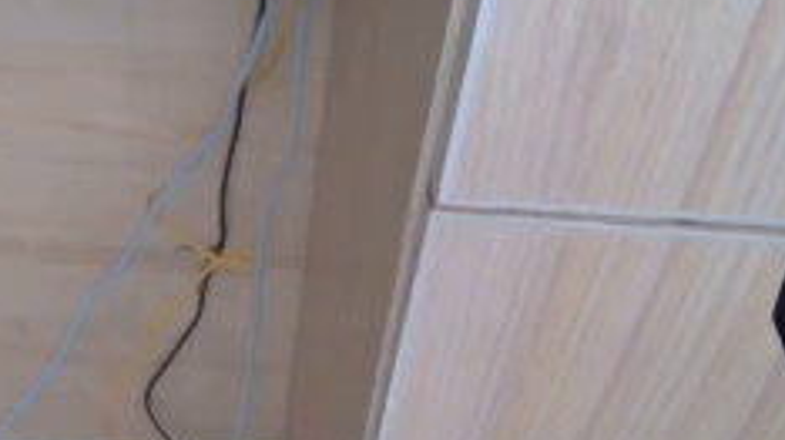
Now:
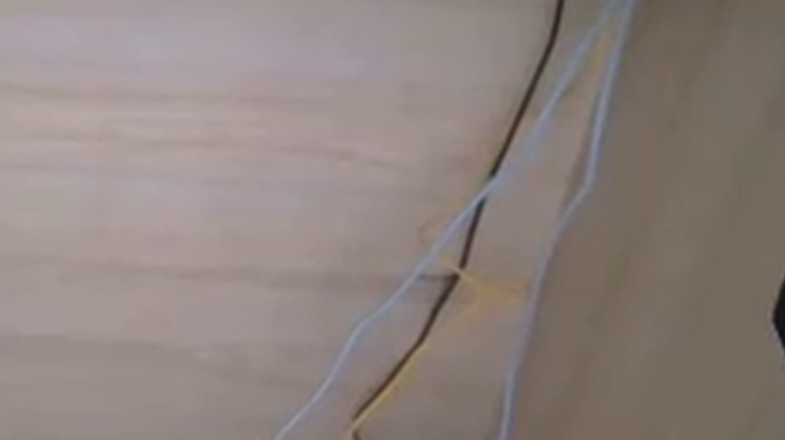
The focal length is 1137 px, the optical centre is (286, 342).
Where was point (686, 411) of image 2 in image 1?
[336, 373]
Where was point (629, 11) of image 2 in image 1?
out of view
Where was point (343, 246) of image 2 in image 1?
[104, 218]
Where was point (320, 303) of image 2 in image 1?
[92, 276]
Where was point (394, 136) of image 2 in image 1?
[131, 104]
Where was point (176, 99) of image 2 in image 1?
out of view
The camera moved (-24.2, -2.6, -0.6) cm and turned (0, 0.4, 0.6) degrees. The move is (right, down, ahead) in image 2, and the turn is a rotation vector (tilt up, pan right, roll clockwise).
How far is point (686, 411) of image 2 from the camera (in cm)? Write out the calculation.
In image 1: (336, 373)
Lens distortion: small
Corrected for the turn = (336, 373) rotated by (0, -0.4, -0.6) degrees = (328, 373)
Shift in x = 328 − 686 = -358 px
Pixels from centre = 328 − 286 = 42 px
Depth = (focal length × move right − pixels from centre × move ahead) ÷ shift = (1137 × (-24.2) − 42 × (-0.6)) ÷ (-358) = (-27515.4 − (-25.2)) ÷ (-358) = -27490.2 ÷ (-358) = 76.8 cm
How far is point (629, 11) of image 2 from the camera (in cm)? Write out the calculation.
In image 1: out of view, so can't triangulate
Depth ≈ 88.5 cm
